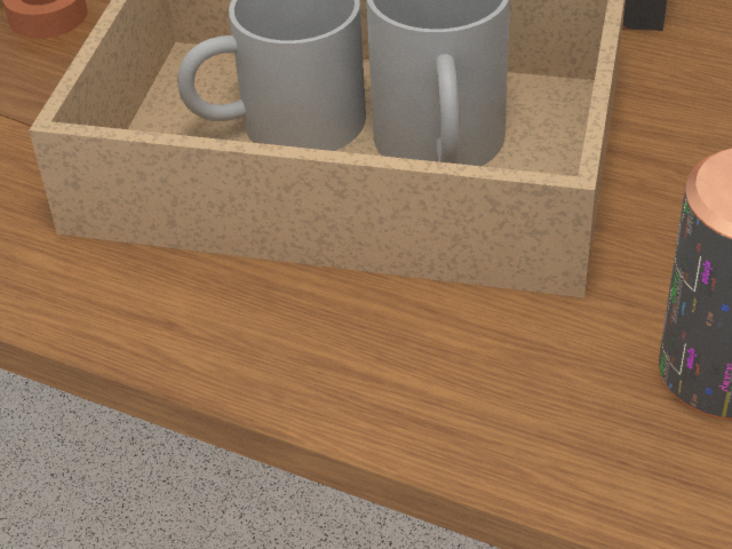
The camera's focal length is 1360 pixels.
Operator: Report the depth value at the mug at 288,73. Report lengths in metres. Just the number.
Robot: 0.770
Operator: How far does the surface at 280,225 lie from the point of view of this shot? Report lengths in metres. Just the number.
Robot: 0.733
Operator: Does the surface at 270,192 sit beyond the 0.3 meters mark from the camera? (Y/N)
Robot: Y
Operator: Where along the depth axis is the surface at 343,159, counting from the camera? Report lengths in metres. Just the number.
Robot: 0.695
